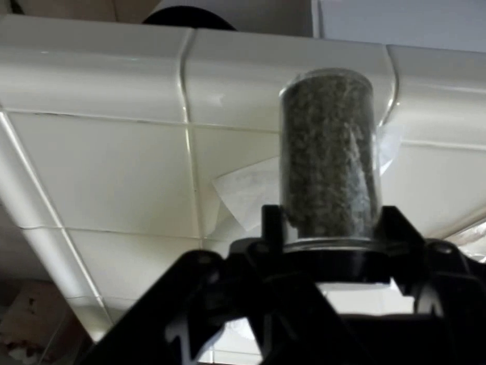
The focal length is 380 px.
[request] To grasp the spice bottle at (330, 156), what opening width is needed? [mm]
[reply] The width of the spice bottle at (330, 156) is 37 mm.
